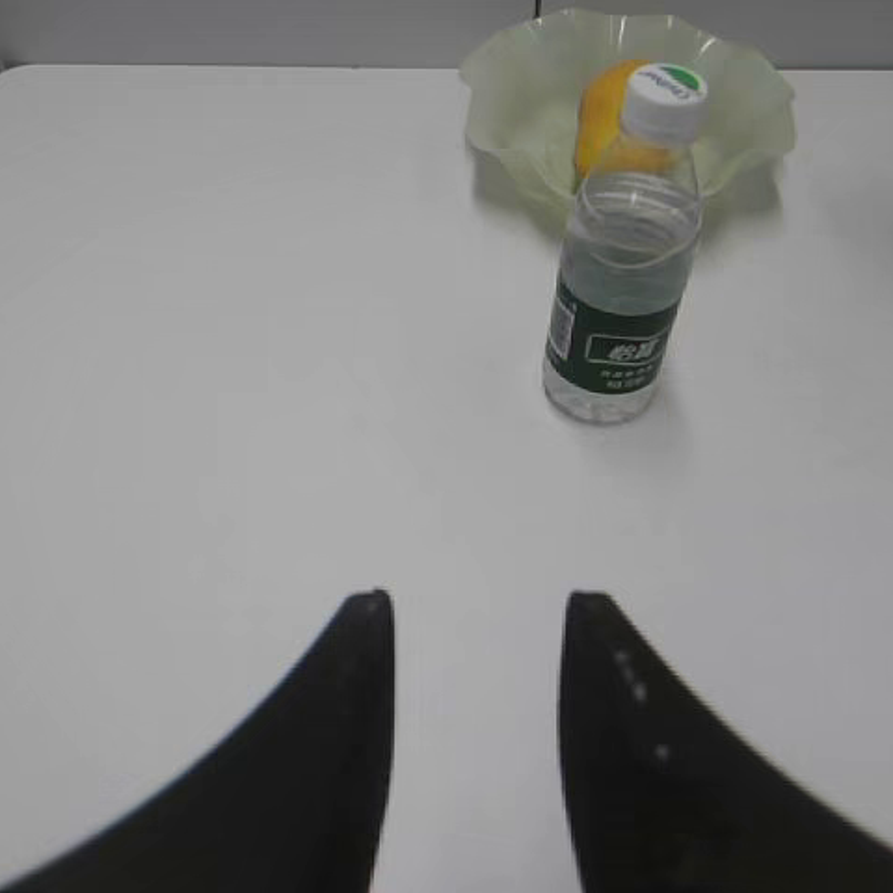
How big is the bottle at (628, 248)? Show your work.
Real size ≈ 16.7 cm
Endpoints: (579, 417), (681, 67)
Size in the image = √((681 − 579)² + (417 − 67)²) = 365 px
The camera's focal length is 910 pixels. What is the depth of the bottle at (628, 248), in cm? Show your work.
Depth = focal length × real size / size in the image = 910 × 16.7 / 365 = 41.6 cm
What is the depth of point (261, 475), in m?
0.428
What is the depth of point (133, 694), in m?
0.355
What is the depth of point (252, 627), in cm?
37.5
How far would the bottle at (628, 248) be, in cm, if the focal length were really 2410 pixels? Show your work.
Depth = focal length × real size / size in the image = 2410 × 16.7 / 365 = 110.3 cm
